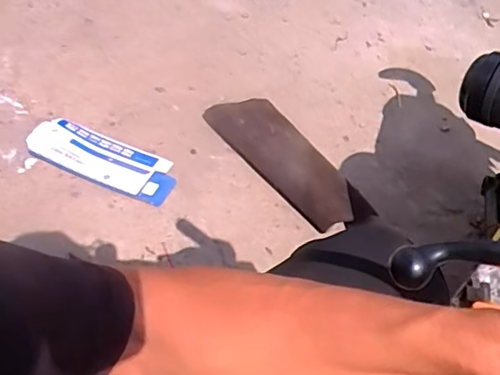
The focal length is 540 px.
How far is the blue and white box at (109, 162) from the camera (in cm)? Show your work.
Edge pixels: (31, 131), (174, 188)
Actual size ≈ 41.0 cm
Size in the image = √((174 − 31)² + (188 − 131)²) = 154 px
Distance = focal length × actual size ÷ size in the image = 540 × 41.0 ÷ 154 = 143.8 cm
